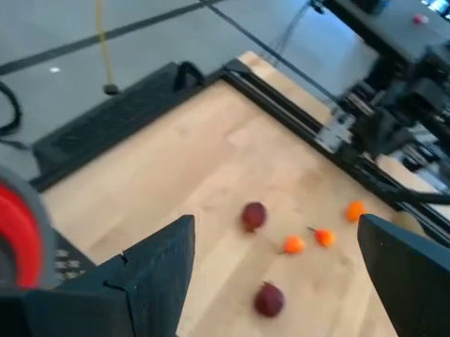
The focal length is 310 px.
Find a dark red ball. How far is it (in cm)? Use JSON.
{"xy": [269, 300], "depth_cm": 44.8}
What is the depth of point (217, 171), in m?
0.60
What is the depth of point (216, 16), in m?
2.65
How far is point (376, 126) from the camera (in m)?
0.48
